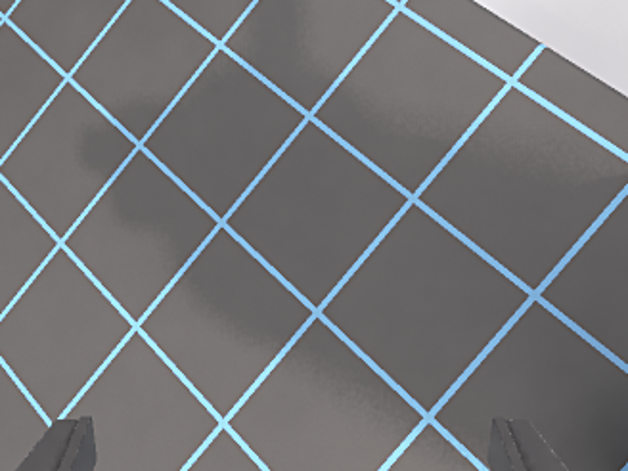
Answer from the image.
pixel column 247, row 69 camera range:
12.9 inches
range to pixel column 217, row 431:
11.8 inches
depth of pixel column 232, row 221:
12.4 inches
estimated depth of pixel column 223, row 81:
13.0 inches
